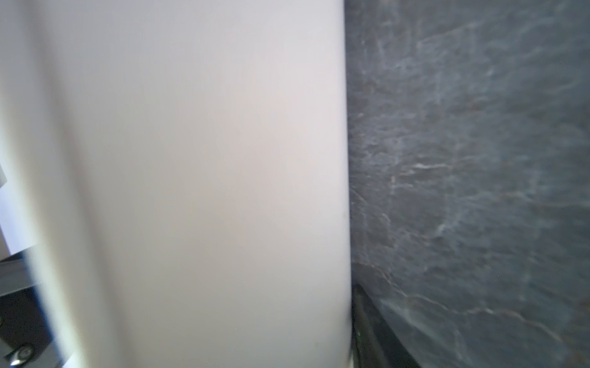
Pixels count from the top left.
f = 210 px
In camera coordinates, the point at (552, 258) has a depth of fifty-one millimetres.
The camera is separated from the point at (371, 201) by eighty millimetres.
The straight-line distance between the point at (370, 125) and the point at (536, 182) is forty-four millimetres.
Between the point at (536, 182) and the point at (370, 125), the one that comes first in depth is the point at (536, 182).
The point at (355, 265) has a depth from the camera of ninety-two millimetres.
